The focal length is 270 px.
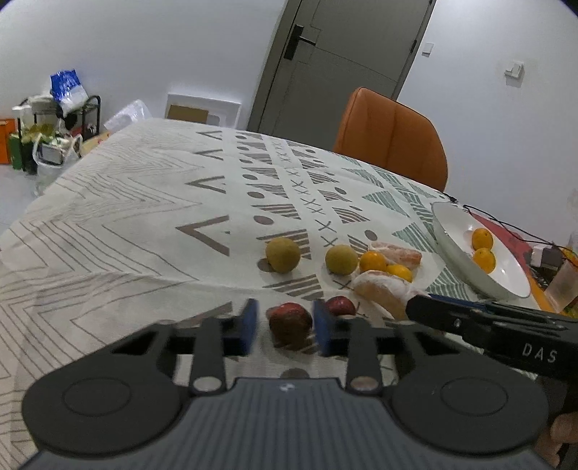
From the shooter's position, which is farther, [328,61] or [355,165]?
[328,61]

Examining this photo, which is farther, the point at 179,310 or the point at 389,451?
the point at 179,310

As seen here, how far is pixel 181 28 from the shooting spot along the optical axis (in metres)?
1.078

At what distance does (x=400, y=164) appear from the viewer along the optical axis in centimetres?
82.1

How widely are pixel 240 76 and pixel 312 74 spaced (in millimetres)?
430

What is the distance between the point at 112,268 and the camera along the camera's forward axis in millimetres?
155

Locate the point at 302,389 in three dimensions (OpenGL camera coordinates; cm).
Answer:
(0.4, -3.5, -5.7)

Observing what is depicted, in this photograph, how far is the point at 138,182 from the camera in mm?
236

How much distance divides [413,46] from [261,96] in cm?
109.1

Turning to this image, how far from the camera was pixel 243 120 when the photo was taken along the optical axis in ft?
4.997

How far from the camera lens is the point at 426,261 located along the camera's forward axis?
289 mm

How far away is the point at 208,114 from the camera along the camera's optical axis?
1444mm

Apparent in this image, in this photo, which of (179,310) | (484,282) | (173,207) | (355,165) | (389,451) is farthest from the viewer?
(355,165)

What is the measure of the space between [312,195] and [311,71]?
1440 millimetres

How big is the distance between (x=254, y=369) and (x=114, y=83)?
180.4 centimetres

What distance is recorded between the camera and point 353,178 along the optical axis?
41.5cm

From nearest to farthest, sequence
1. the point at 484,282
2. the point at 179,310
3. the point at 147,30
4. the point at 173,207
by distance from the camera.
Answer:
the point at 179,310 < the point at 173,207 < the point at 484,282 < the point at 147,30

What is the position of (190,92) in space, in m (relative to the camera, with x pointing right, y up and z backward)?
(-0.576, 0.889, -1.350)

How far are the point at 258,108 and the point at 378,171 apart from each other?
4.075 ft

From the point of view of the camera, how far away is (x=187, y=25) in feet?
3.538

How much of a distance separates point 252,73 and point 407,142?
41.46 inches

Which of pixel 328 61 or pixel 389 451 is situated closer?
pixel 389 451

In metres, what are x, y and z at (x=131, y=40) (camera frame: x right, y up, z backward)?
(-0.914, 1.178, -1.042)
